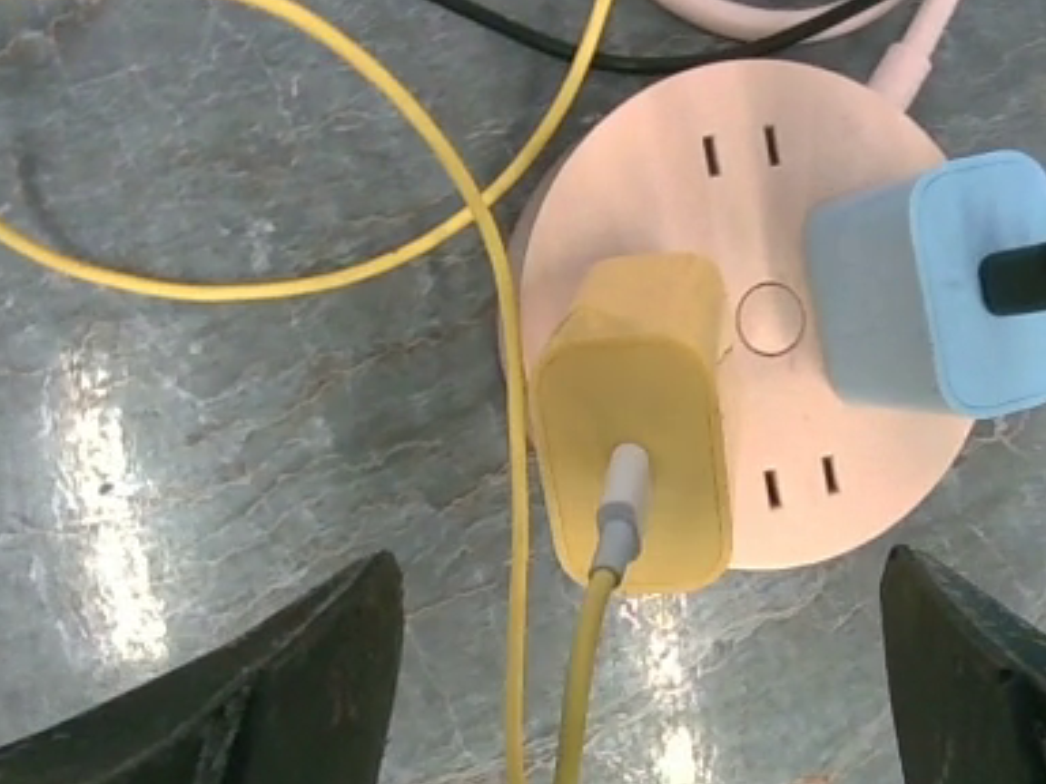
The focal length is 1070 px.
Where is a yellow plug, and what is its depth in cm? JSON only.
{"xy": [633, 450], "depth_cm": 15.3}
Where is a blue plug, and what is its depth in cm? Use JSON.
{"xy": [938, 319], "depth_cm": 17.3}
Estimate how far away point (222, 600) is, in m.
0.216
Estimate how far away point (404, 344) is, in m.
0.221
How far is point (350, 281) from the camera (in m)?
0.214
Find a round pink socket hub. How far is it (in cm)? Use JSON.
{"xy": [780, 208], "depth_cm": 21.0}
